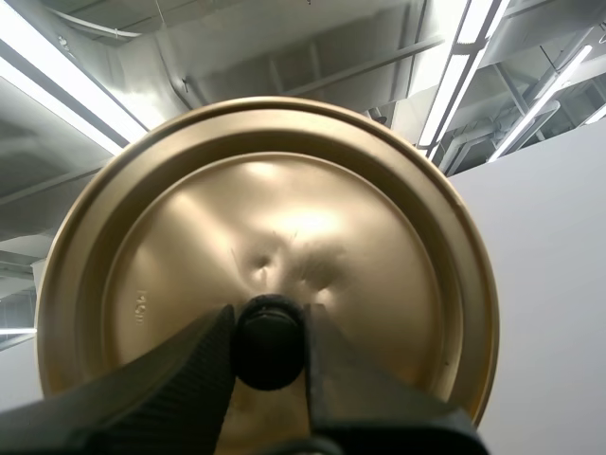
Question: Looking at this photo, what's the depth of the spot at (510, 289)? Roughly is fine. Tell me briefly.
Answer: The spot at (510, 289) is at a depth of 17 in.

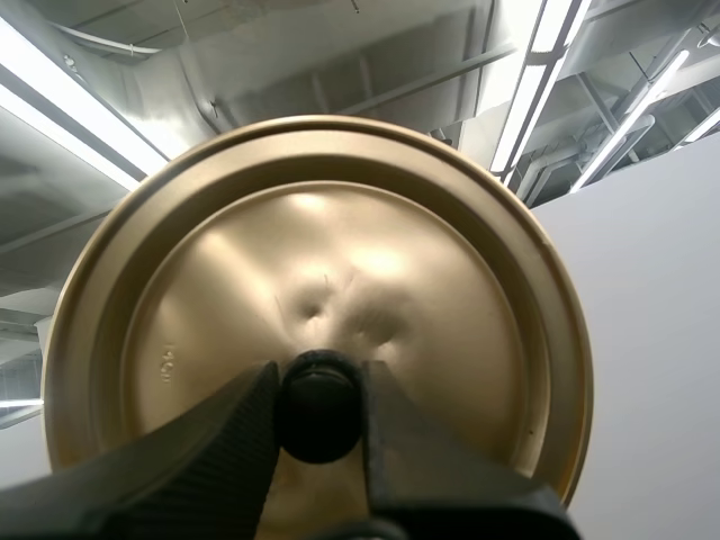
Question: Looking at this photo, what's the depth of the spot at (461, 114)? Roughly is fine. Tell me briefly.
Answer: The spot at (461, 114) is at a depth of 100 in.

